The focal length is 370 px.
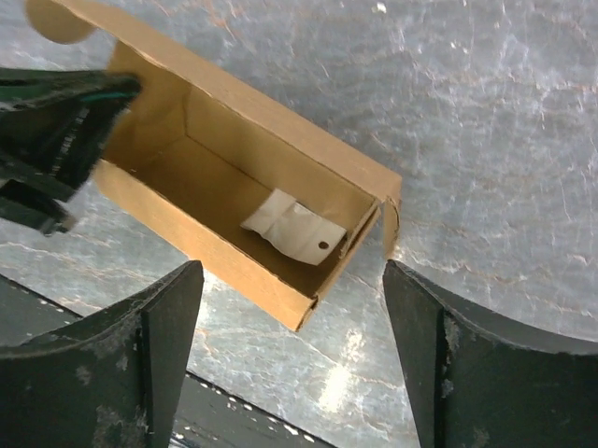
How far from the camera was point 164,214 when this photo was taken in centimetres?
23.3

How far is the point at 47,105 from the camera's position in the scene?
18.3cm

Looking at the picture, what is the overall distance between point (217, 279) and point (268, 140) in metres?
0.130

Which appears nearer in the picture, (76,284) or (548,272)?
(548,272)

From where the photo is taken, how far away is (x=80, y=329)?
0.083m

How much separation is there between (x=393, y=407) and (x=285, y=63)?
302 mm

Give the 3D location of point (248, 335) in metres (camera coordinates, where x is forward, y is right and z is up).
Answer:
(0.320, -0.043, -0.097)

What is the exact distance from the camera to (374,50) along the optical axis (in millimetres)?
293

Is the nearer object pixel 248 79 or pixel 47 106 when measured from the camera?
pixel 47 106

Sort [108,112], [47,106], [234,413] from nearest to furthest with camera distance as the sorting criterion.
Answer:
[47,106]
[108,112]
[234,413]

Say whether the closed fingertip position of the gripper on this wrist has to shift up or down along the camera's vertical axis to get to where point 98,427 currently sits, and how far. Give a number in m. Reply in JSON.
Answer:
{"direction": "down", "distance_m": 0.022}

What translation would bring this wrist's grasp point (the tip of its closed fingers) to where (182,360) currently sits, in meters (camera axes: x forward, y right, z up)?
(-0.027, -0.036, -0.028)

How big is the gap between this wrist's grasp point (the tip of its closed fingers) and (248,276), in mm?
82

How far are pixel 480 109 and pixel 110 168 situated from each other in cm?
27.3

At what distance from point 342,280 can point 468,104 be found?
0.565ft

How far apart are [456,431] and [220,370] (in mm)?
276

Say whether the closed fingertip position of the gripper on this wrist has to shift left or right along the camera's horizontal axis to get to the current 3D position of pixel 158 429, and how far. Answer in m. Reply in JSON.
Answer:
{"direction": "left", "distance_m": 0.037}

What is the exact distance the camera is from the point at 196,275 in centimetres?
14.2

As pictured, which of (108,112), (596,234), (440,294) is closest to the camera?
(440,294)

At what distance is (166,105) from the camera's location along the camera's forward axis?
10.53 inches

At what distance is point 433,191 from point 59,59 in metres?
0.356

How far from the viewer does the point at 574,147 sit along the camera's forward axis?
0.274 metres

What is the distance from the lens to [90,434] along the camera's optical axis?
70 mm

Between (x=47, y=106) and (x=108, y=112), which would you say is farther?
(x=108, y=112)

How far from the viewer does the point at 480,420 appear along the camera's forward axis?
0.073 meters

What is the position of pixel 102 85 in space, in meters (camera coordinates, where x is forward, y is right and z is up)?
(0.207, -0.112, 0.080)

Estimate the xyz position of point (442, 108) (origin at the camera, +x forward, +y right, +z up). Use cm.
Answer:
(28.7, 11.5, 9.2)
